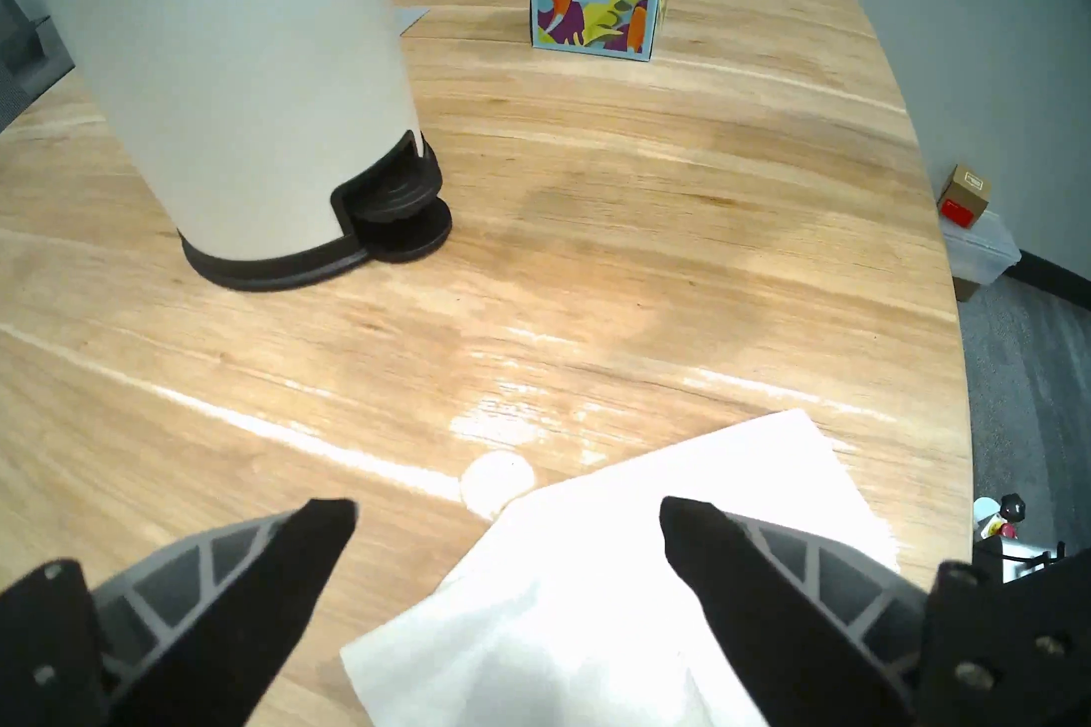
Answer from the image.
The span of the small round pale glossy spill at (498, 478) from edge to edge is 33 mm.
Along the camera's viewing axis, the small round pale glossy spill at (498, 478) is 212 mm out.
